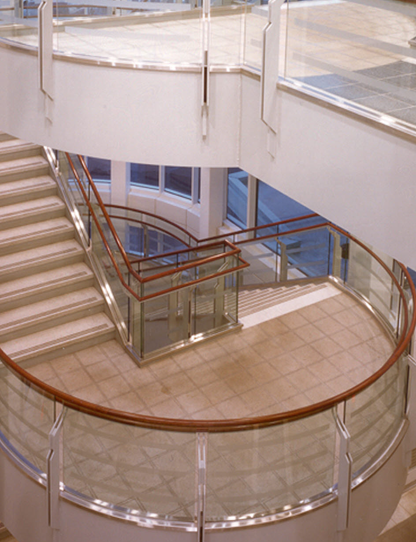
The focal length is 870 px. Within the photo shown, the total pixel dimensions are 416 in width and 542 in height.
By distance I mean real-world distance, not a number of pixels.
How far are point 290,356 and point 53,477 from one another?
3.16 m

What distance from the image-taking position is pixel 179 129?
27.1 feet

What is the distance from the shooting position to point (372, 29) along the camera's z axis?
610 centimetres

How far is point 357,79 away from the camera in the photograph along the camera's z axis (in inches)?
252

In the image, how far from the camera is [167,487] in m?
7.17

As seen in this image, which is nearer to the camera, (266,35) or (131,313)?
(266,35)

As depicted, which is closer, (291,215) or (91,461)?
(91,461)

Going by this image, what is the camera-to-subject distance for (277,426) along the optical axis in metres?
7.04

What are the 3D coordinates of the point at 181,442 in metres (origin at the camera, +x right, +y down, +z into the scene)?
(-0.21, 1.34, 7.06)

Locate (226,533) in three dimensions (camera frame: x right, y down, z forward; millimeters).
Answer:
(139, 2059, 7155)

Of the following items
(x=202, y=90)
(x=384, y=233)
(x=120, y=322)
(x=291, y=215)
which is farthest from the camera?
(x=291, y=215)

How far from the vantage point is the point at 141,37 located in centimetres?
847

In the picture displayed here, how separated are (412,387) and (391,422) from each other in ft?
1.66

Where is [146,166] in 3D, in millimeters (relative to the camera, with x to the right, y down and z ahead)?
(-1524, -2602, 21527)

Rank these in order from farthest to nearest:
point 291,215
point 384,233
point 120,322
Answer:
1. point 291,215
2. point 120,322
3. point 384,233

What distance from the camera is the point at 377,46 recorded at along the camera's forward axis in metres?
6.09

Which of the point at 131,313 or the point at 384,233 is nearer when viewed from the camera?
the point at 384,233

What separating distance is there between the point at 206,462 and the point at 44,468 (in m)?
1.45

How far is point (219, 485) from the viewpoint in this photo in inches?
280

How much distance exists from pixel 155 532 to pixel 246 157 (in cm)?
336

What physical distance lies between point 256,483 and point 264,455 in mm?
234

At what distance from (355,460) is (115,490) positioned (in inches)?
78.1

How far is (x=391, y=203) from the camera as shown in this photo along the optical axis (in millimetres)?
6149
